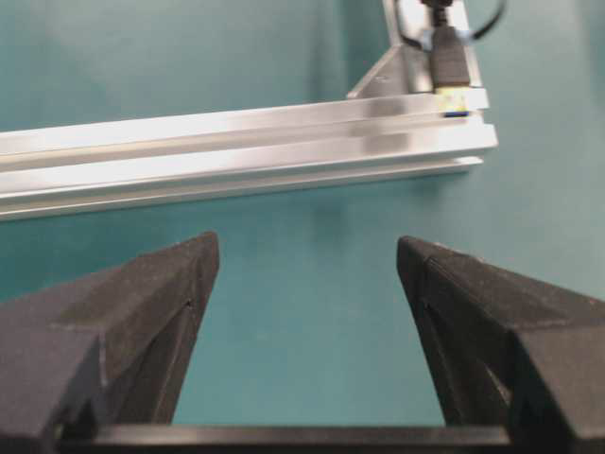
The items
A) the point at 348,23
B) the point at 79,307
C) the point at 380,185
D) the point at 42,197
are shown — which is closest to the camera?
the point at 79,307

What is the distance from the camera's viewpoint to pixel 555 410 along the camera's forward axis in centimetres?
8.6

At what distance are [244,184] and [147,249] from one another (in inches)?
2.08

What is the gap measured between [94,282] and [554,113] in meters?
0.262

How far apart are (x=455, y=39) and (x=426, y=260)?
138mm

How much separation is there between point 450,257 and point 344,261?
14.3 centimetres

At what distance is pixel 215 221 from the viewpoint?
279 millimetres

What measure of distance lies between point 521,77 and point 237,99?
0.482 feet

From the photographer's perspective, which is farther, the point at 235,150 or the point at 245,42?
the point at 245,42

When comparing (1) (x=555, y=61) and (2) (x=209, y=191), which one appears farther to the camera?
(1) (x=555, y=61)

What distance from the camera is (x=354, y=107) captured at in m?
0.268

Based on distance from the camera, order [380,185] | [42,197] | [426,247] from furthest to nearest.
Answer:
[380,185]
[42,197]
[426,247]

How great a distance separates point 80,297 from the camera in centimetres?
10.9

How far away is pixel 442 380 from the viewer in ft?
0.427

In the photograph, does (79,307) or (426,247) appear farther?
(426,247)

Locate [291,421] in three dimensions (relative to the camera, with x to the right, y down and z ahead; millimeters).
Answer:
(0, 84, 255)

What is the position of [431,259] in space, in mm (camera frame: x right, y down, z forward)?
(31, 8, 134)

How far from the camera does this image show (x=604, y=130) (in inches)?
11.96

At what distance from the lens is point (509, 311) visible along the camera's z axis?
99 mm

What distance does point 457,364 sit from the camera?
0.131 metres

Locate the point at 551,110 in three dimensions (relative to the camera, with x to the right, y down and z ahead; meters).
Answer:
(0.132, -0.058, 0.306)

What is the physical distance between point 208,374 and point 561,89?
0.226m

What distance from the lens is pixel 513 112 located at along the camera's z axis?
30.4 centimetres
